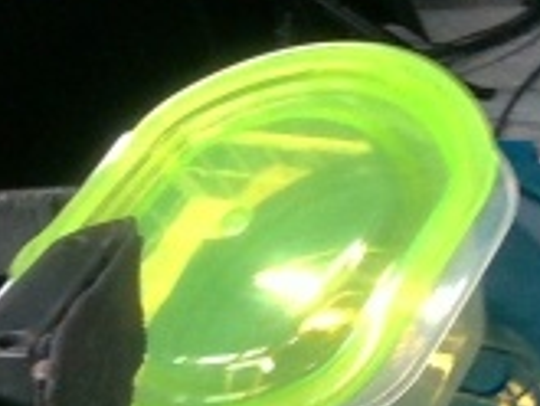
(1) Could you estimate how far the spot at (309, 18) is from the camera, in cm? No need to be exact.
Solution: 164
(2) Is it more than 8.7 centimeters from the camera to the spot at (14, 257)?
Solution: Yes
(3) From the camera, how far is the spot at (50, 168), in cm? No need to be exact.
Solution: 127
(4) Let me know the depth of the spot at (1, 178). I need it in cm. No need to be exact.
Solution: 120
